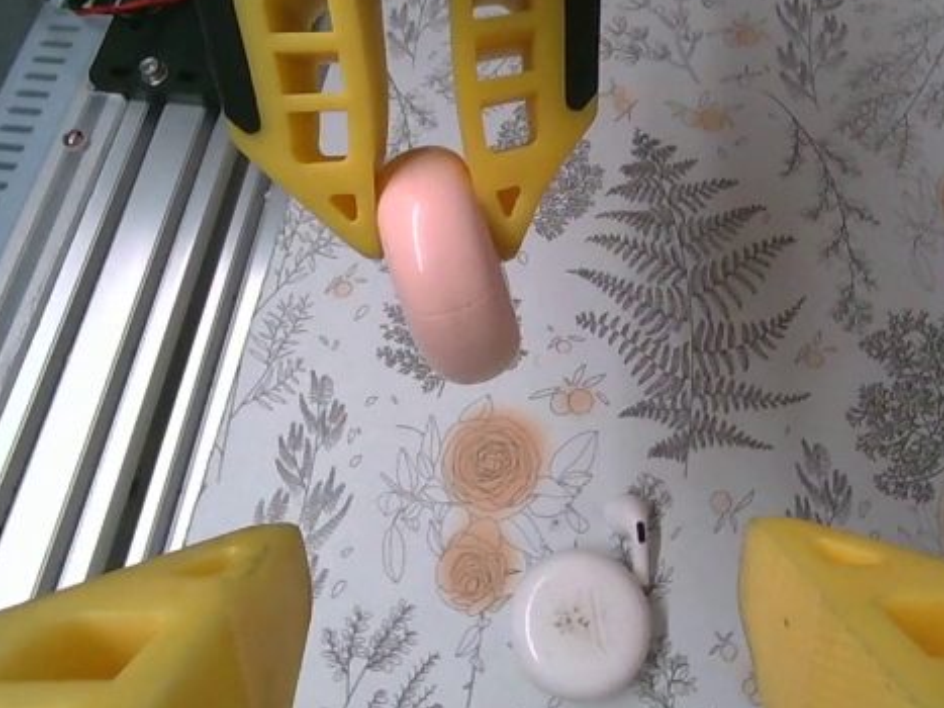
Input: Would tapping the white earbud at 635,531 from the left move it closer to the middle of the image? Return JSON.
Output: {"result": "no"}
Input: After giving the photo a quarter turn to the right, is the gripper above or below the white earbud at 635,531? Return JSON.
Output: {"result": "above"}
